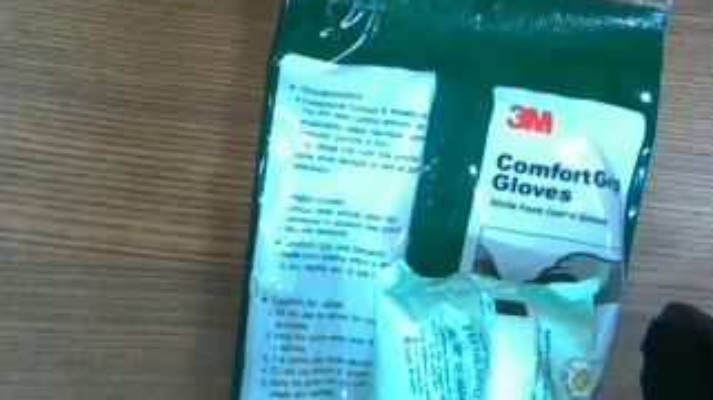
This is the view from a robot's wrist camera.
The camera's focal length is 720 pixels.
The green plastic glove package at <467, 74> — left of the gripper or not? no
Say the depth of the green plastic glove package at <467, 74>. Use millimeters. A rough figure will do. 235 millimetres
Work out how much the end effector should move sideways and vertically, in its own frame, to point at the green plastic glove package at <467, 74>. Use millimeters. 65 millimetres to the right, 25 millimetres down
